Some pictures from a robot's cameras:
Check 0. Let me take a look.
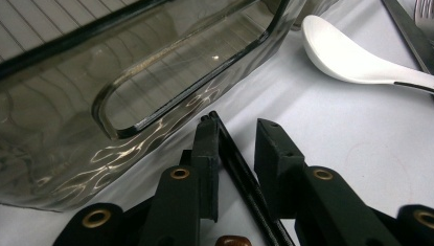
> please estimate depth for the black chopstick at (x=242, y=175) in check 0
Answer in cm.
Approximately 11.0 centimeters.
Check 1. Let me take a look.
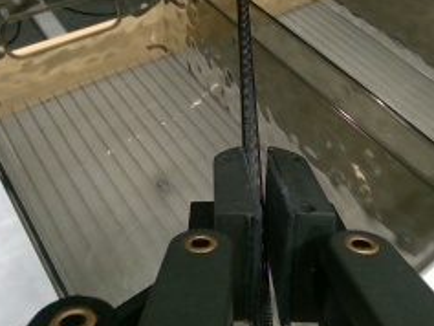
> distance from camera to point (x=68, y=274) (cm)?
Looks like 21.9 centimeters.
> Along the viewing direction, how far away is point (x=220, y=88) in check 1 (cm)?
29.6 centimeters, roughly.
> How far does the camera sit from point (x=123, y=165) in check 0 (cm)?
About 9.6 centimeters.
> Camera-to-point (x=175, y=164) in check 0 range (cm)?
Roughly 10.9 centimeters.
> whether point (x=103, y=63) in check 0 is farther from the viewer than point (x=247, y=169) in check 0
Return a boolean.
false
